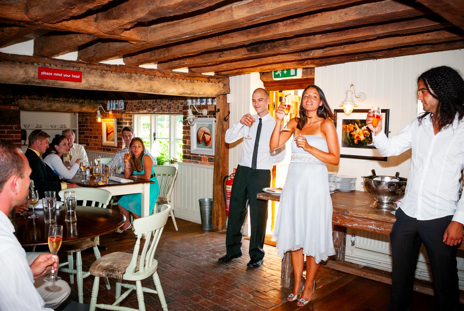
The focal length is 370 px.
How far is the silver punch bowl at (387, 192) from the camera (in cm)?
312.5
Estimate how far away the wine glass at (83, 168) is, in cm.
514.8
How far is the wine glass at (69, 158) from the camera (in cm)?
691.6
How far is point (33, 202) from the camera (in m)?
2.977
